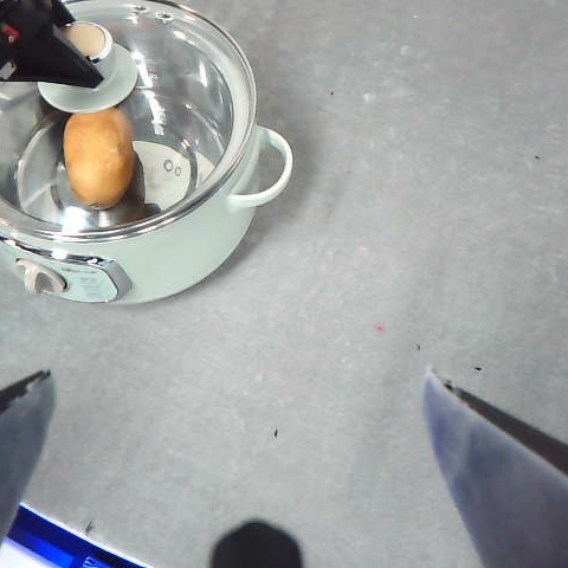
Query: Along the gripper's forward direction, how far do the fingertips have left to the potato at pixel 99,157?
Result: That'd be 32.4 cm.
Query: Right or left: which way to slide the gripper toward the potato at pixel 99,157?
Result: From what I can see, left.
